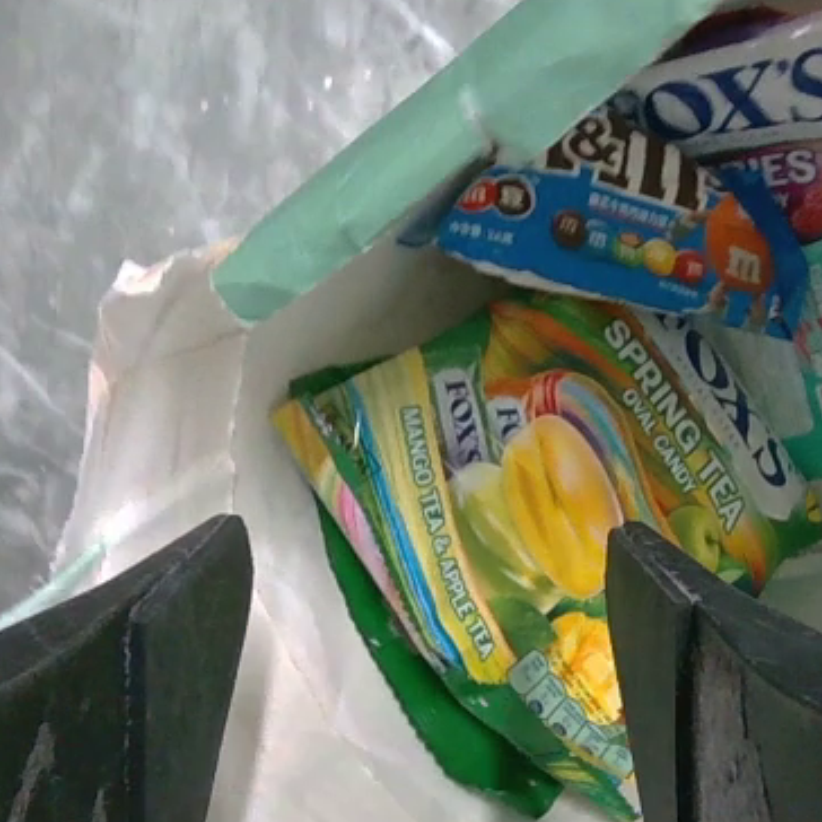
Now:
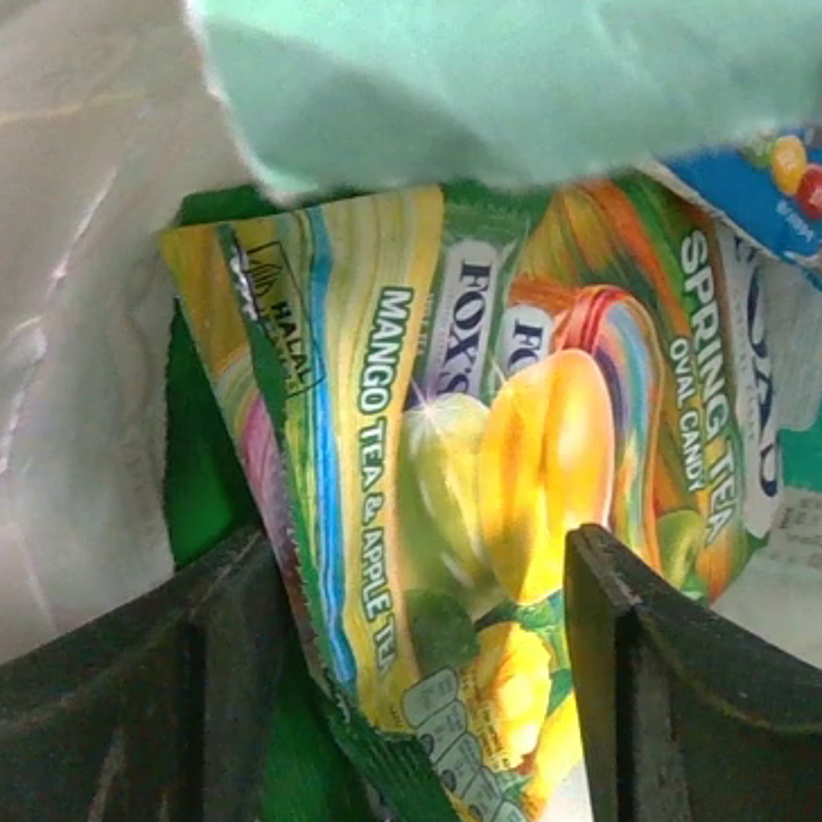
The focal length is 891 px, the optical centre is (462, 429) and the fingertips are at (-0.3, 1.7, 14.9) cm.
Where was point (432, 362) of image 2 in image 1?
[450, 446]
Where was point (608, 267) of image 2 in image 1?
[547, 359]
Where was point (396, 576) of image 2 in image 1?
[475, 590]
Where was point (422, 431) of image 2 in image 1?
[462, 491]
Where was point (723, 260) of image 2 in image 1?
[649, 332]
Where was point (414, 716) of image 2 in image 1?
[520, 687]
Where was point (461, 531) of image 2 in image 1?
[512, 552]
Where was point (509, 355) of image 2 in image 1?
[500, 430]
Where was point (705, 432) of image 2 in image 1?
[681, 447]
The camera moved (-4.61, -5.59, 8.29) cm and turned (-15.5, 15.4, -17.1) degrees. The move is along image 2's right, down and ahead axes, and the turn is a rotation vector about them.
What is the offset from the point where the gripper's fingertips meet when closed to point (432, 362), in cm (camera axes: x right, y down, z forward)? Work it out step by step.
Match in image 1: (450, 446)
Lens distortion: small
Without the rotation = (450, 446) rotated by (15.5, -15.4, 17.1) degrees = (234, 155)
Shift in y = 155 − 362 = -207 px
Pixels from centre = 155 − 429 = -274 px
Depth = (focal length × move down − pixels from centre × move ahead) ÷ shift = (891 × (-5.59) − (-274) × 8.29) ÷ (-207) = (-4980.69 − (-2271.46)) ÷ (-207) = -2709.23 ÷ (-207) = 13.1 cm
Right of the camera = (x − centre x) × depth ÷ focal length = (432 − 462) × 13.1 ÷ 891 = -0.4 cm
Down from the camera = (y − centre y) × depth ÷ focal length = (362 − 429) × 13.1 ÷ 891 = -1.0 cm
Offset = (right, down, depth) − fingertips = (-0.4, -1.0, 13.1) − (-0.3, 1.7, 14.9) = (-0.1, -2.7, -1.8) cm
Between the fingers? no
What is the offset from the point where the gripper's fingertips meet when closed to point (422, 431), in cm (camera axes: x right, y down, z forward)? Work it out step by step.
Match in image 1: (462, 491)
Lens distortion: small
Without the rotation = (462, 491) rotated by (15.5, -15.4, 17.1) degrees = (234, 207)
Shift in y = 207 − 431 = -224 px
Pixels from centre = 207 − 429 = -222 px
Depth = (focal length × move down − pixels from centre × move ahead) ÷ shift = (891 × (-5.59) − (-222) × 8.29) ÷ (-224) = (-4980.69 − (-1840.38)) ÷ (-224) = -3140.31 ÷ (-224) = 14.0 cm
Right of the camera = (x − centre x) × depth ÷ focal length = (422 − 462) × 14.0 ÷ 891 = -0.6 cm
Down from the camera = (y − centre y) × depth ÷ focal length = (431 − 429) × 14.0 ÷ 891 = 0.0 cm
Offset = (right, down, depth) − fingertips = (-0.6, 0.0, 14.0) − (-0.3, 1.7, 14.9) = (-0.3, -1.7, -0.9) cm
Between the fingers? maybe
